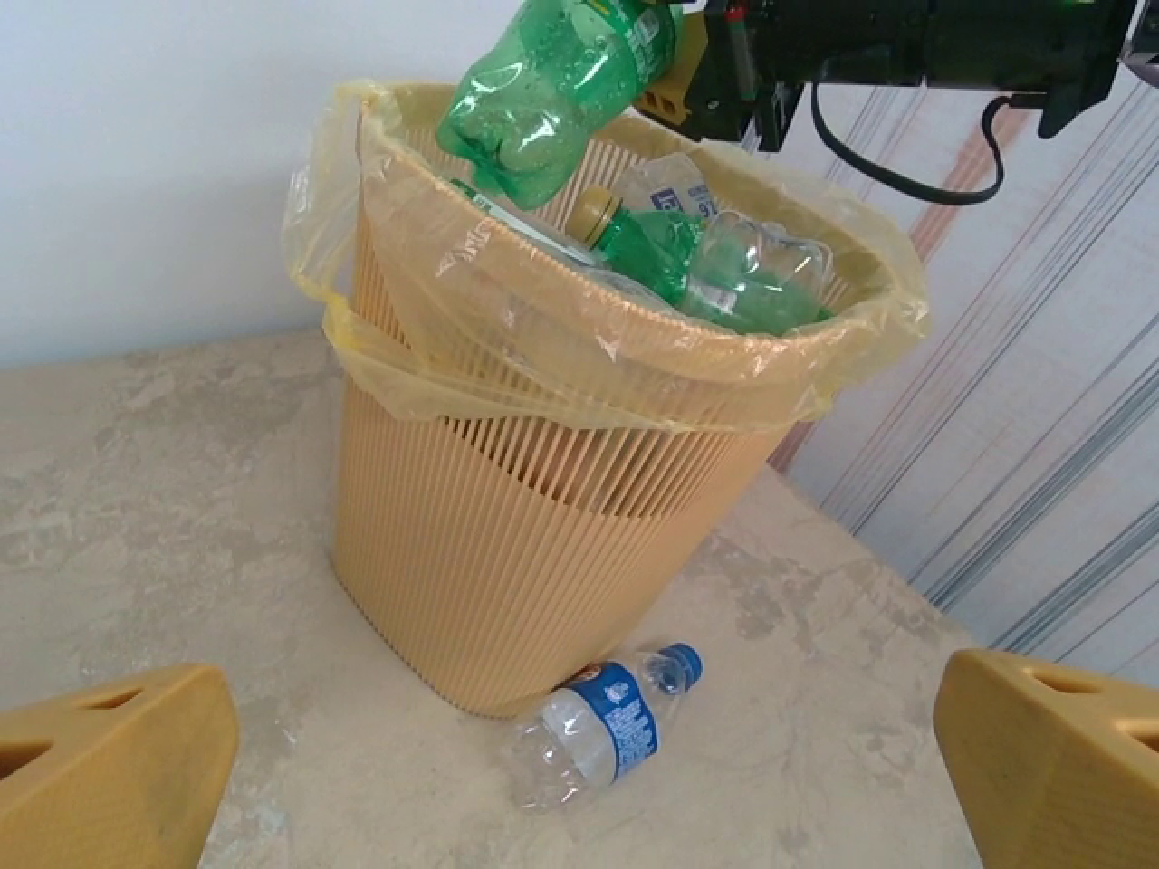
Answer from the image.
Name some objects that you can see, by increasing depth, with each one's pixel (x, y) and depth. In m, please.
- yellow plastic bag: [435, 306], 0.270 m
- beige trash bin: [533, 451], 0.302 m
- clear plastic bottle: [745, 276], 0.304 m
- clear plastic bottle: [611, 717], 0.408 m
- striped curtain: [1007, 469], 0.658 m

